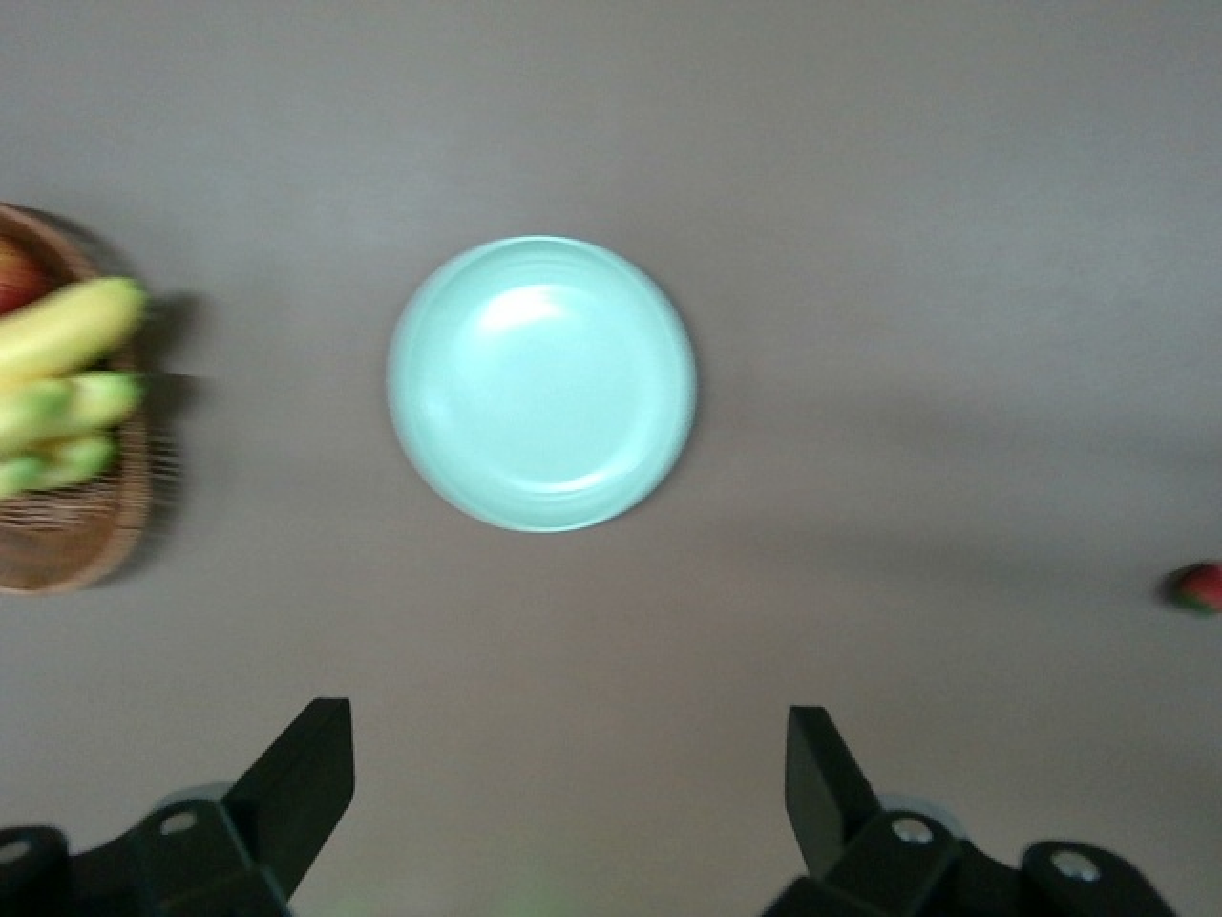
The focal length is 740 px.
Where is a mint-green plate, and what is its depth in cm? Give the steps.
Location: (541, 377)
Endpoints: (388, 383), (694, 383)
Size in pixels = 694 − 388 = 306 px
True size ≈ 20.8 cm
Distance = focal length × true size / size in pixels = 740 × 20.8 / 306 = 50.3 cm
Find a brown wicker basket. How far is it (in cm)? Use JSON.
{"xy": [65, 535], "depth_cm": 55.6}
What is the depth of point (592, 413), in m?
0.522
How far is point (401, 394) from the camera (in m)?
0.507
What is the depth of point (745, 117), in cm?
48.1
